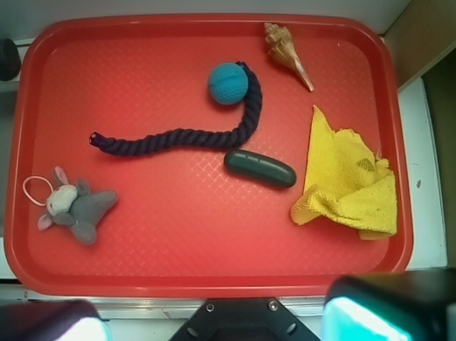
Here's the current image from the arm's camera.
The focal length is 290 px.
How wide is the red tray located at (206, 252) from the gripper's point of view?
400 mm
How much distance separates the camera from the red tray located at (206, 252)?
285 mm
